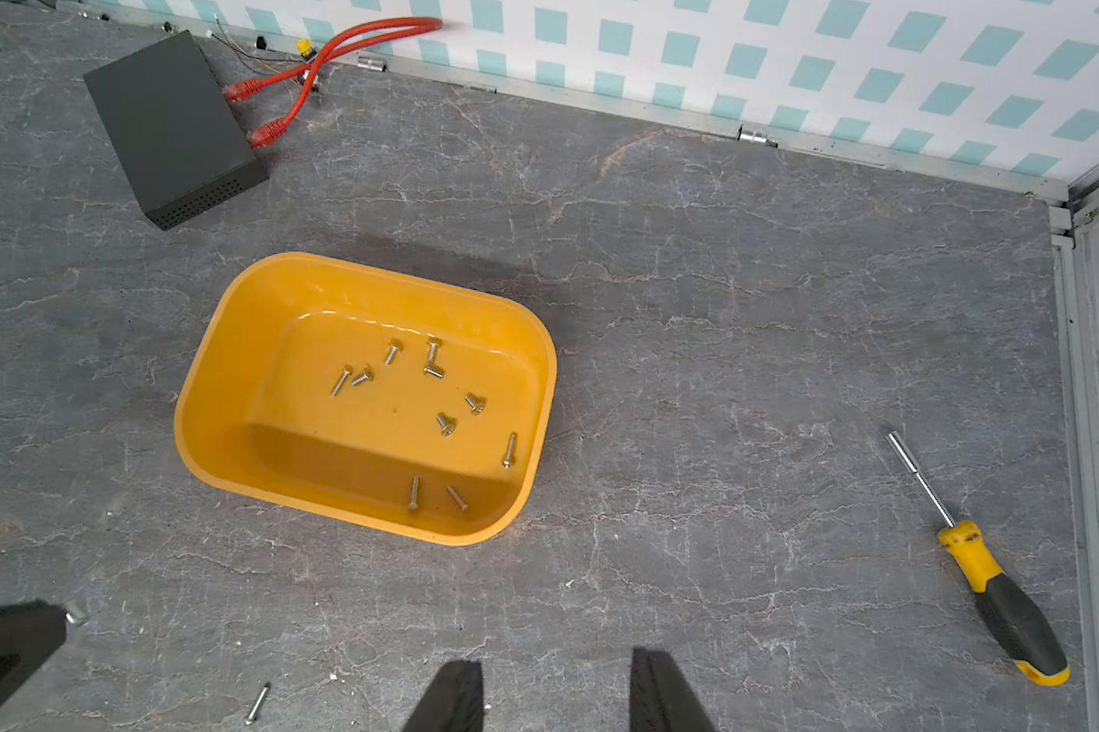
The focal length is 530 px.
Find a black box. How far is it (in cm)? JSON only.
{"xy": [190, 164], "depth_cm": 44.9}
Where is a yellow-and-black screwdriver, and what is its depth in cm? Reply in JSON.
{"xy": [1012, 616], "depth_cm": 36.3}
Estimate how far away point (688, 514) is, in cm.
40.4
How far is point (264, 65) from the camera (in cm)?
51.0
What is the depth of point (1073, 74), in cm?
43.8
